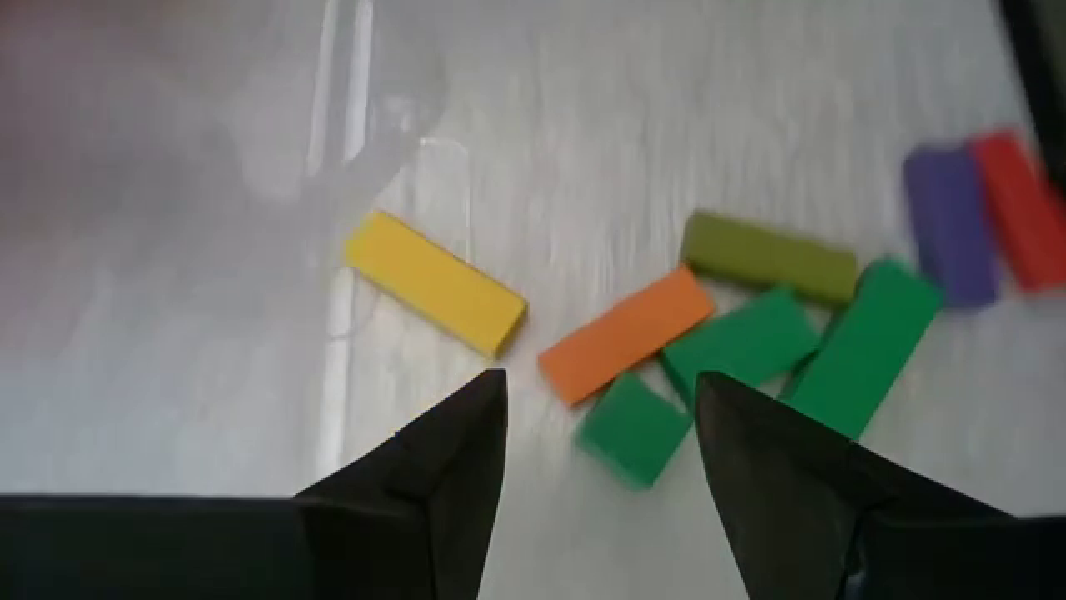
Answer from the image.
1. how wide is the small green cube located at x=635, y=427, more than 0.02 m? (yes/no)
yes
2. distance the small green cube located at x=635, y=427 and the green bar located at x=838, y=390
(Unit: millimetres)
87 mm
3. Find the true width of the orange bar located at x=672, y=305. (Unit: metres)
0.023 m
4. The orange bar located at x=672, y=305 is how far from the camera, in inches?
8.6 in
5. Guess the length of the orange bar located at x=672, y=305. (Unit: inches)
2.9 in
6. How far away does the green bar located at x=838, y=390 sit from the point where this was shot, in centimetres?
21.2 cm
